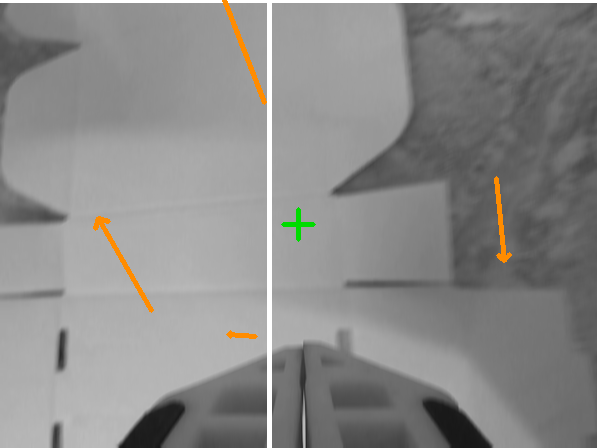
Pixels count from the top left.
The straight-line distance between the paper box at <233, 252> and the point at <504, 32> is 0.150 m.
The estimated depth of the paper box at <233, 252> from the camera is 0.169 m.
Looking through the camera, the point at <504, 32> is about 0.150 m away.
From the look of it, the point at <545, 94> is 0.144 m from the camera.
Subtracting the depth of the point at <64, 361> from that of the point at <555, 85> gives -0.042 m.
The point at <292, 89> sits 0.172 m from the camera.
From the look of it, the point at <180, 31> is 0.193 m from the camera.
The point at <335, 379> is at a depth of 0.072 m.
